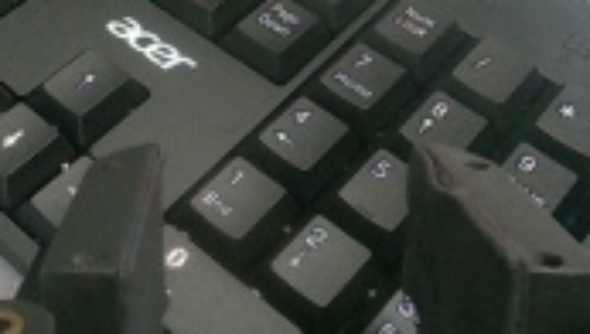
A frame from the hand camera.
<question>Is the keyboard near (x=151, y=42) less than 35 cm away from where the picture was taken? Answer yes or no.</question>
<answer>yes</answer>
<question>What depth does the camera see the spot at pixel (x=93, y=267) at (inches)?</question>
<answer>2.8</answer>
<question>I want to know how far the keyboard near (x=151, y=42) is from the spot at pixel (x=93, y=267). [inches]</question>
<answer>3.7</answer>
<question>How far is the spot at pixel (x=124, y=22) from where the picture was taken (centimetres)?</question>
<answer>16.0</answer>
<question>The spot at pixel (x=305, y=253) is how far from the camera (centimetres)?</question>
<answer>12.8</answer>
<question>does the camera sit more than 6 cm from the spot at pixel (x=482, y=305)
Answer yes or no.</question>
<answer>yes</answer>
